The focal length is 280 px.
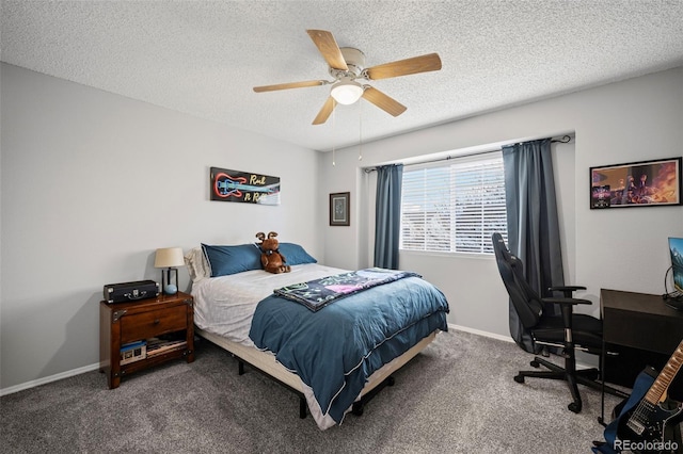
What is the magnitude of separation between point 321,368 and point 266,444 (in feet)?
1.85

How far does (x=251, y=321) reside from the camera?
2.21 metres

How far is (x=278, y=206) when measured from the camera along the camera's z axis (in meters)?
4.12

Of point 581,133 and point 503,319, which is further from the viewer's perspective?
point 503,319

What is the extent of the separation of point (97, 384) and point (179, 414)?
37.8 inches

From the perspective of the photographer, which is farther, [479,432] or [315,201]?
[315,201]

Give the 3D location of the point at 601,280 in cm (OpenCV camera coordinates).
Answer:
(230, 48, 250)

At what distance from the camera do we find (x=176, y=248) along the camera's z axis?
2801 mm

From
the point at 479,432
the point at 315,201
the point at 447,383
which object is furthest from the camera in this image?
the point at 315,201

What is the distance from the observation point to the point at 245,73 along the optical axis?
229cm

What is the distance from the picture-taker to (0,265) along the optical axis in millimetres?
2146

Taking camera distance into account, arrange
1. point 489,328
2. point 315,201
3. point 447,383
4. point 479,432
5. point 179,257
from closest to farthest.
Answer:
point 479,432, point 447,383, point 179,257, point 489,328, point 315,201

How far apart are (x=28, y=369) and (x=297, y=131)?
3.41 m

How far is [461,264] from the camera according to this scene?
140 inches

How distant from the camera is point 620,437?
1.43 m

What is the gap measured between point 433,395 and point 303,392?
1014 millimetres

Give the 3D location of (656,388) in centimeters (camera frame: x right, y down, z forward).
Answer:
(156, 80, 139)

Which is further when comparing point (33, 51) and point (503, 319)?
point (503, 319)

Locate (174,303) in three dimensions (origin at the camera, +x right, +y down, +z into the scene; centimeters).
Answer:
(-152, 70, 257)

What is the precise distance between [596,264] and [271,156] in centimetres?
385

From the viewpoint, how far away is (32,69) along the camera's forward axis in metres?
2.27

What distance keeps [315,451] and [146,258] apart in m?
2.41

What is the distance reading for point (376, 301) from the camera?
211 cm
